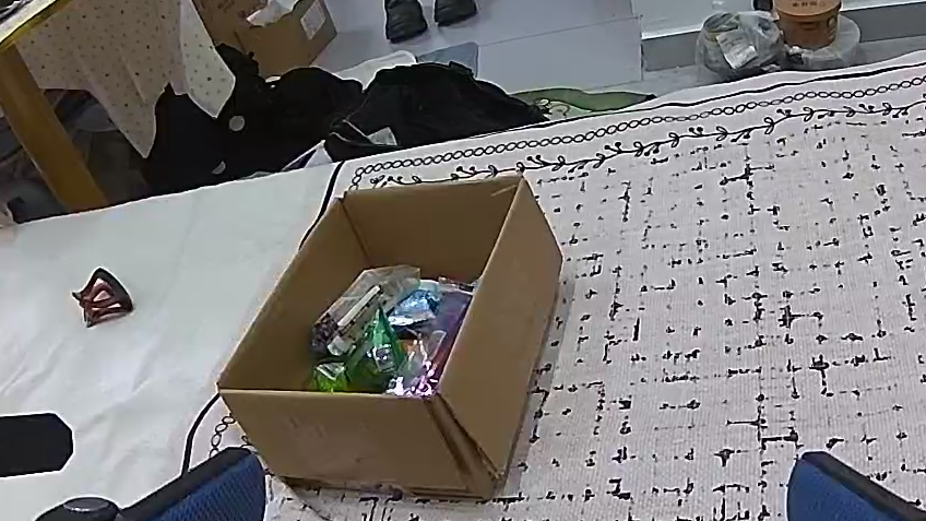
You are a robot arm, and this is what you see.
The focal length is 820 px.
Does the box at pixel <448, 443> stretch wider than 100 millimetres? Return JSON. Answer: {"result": true}
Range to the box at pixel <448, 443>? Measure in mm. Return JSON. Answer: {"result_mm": 436}
